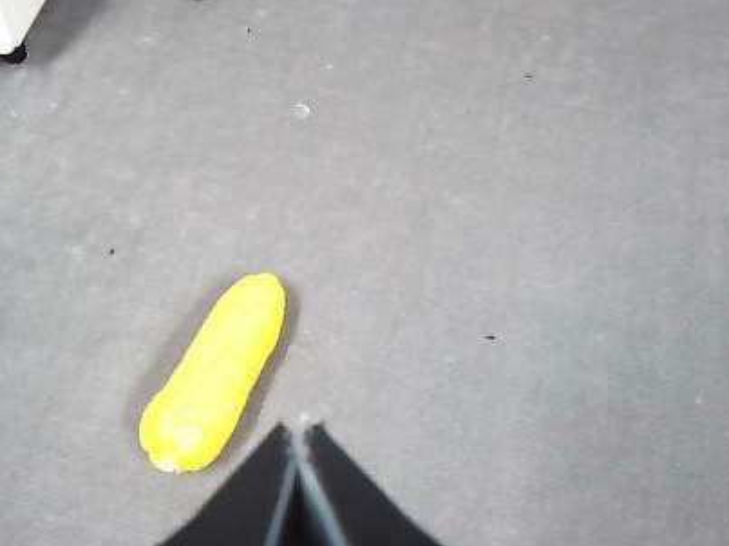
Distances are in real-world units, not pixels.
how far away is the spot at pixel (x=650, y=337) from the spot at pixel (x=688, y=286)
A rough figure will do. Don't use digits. Five centimetres.
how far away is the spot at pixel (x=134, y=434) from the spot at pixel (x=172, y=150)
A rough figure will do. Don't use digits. Twenty-two centimetres.
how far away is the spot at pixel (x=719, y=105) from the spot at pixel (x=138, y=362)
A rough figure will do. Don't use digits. Forty-seven centimetres.
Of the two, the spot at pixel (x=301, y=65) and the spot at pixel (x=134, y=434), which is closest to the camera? The spot at pixel (x=134, y=434).
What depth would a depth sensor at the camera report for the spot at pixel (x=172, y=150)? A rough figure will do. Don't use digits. Fifty-seven centimetres.
